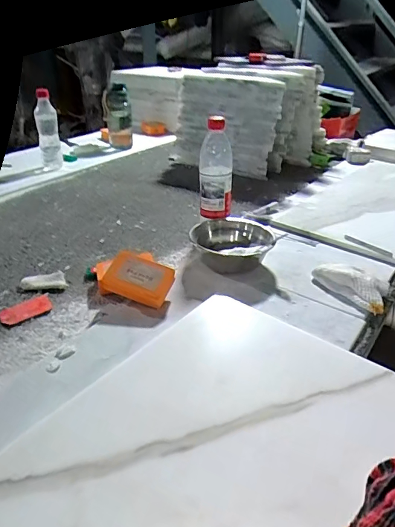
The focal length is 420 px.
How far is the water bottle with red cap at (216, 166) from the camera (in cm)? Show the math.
Edge pixels: (215, 115), (215, 219)
Physical size ~ 20.2 cm
Size in the image = 219 - 115 = 104 px
Depth = focal length * physical size / size in the image = 420 * 20.2 / 104 = 81.6 cm
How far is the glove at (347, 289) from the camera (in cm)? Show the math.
Edge pixels: (312, 271), (383, 307)
Physical size ~ 12.7 cm
Size in the image = sqrt((383 - 312)**2 + (307 - 271)**2) = 80 px
Depth = focal length * physical size / size in the image = 420 * 12.7 / 80 = 66.7 cm
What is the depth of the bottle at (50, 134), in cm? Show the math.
Edge pixels: (40, 88), (54, 170)
Physical size ~ 23.8 cm
Size in the image = sqrt((54 - 40)**2 + (170 - 88)**2) = 83 px
Depth = focal length * physical size / size in the image = 420 * 23.8 / 83 = 120.4 cm
